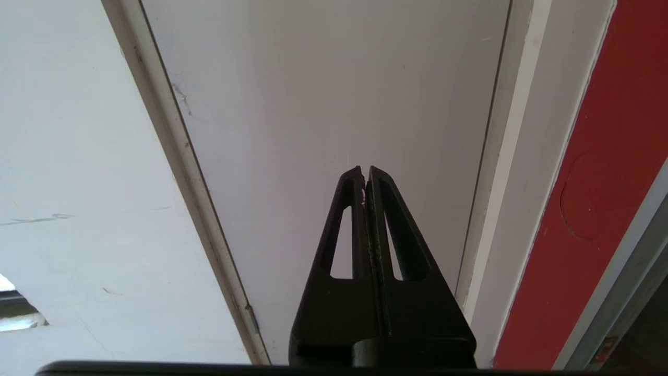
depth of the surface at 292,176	0.621 meters
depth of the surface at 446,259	0.768 meters
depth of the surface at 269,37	0.489 meters
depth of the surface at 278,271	0.757 meters
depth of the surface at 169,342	0.837 meters
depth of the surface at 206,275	0.714 meters
